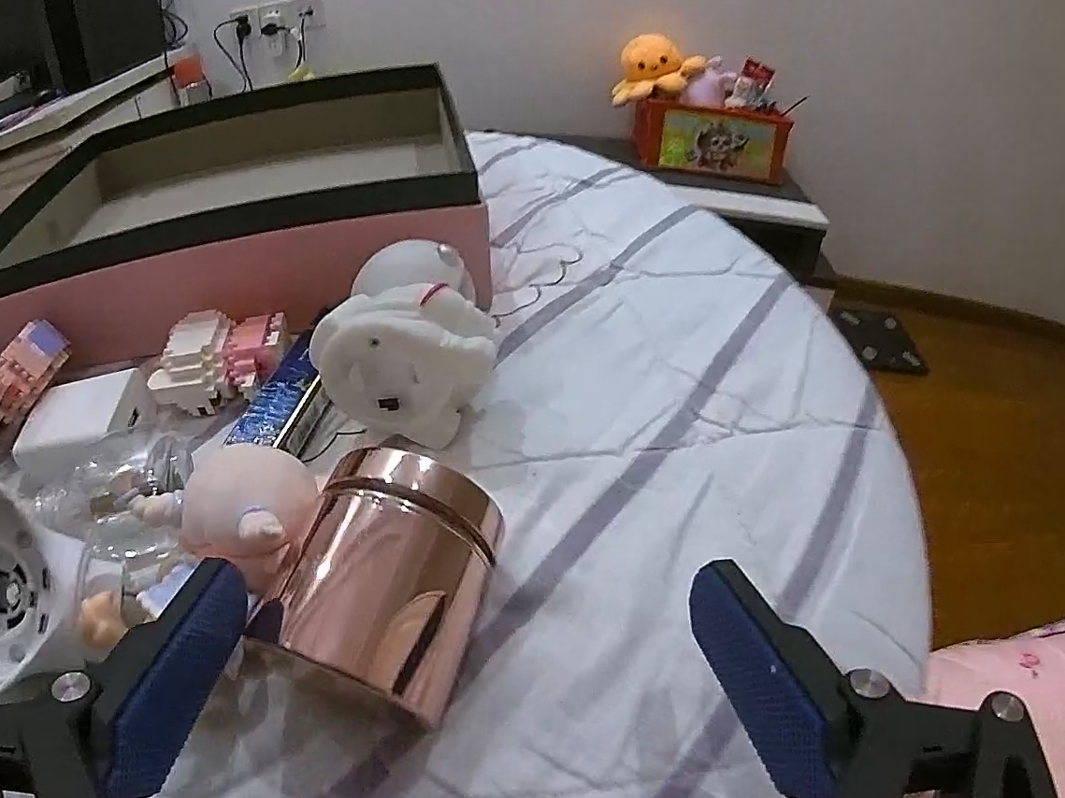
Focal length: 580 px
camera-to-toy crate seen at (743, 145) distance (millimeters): 1022
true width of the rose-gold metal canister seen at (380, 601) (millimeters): 40
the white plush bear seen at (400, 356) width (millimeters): 49
